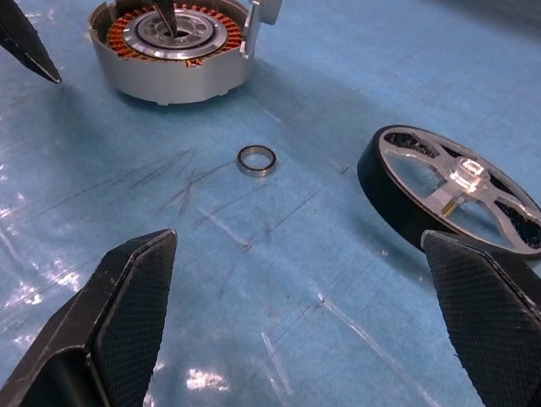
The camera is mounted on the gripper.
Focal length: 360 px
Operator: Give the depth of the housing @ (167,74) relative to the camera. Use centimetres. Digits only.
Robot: 18.6
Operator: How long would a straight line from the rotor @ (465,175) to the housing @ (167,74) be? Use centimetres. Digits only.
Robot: 15.3
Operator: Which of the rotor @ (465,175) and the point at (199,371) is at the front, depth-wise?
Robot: point at (199,371)
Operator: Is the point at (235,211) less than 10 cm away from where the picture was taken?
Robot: no
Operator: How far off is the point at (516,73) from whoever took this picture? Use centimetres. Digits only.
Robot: 32.5
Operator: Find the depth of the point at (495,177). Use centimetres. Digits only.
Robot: 19.7
